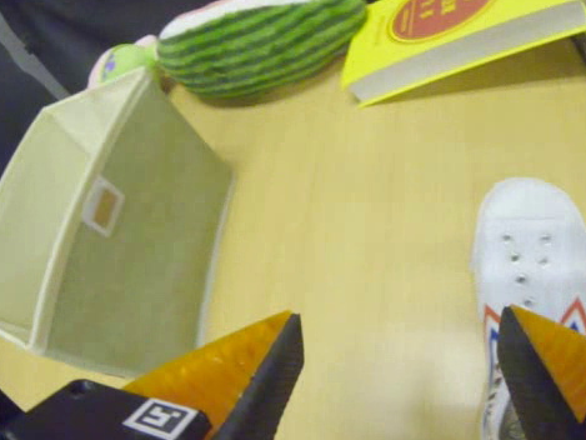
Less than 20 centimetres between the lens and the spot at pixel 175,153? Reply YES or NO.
NO

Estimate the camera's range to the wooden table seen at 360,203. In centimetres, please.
35.8 centimetres

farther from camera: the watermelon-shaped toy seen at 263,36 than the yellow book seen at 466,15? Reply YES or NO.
YES

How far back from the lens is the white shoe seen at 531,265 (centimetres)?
20.8 centimetres

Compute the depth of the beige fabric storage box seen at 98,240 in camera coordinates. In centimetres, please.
27.1 centimetres

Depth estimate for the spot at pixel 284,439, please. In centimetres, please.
27.7 centimetres

